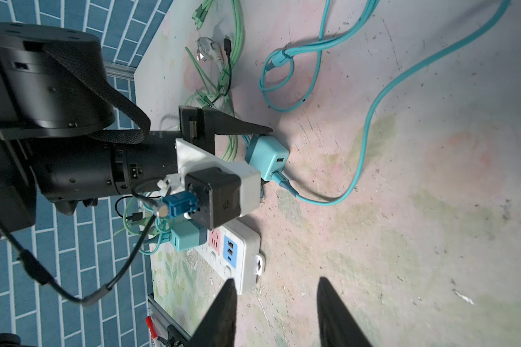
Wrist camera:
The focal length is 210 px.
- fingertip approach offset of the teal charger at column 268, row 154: 15.9cm
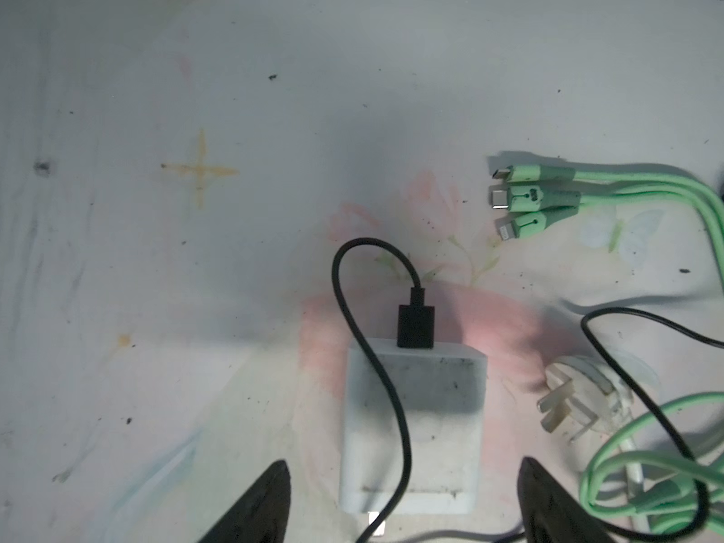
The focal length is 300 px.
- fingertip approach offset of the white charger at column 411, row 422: 2.4cm
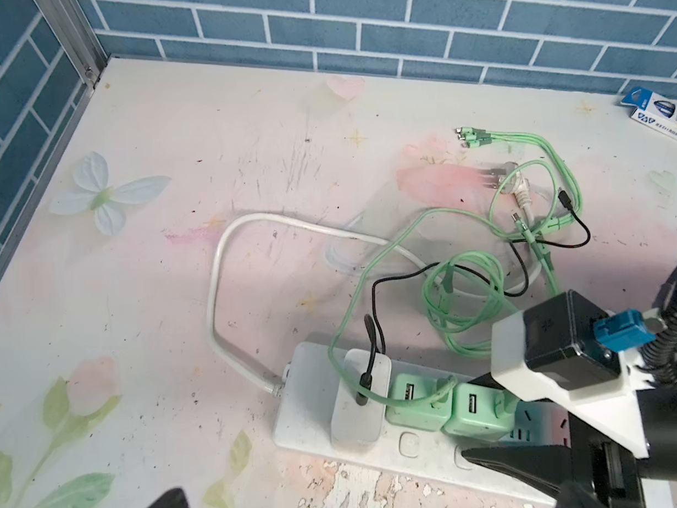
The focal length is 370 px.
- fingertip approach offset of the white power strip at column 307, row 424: 15.7cm
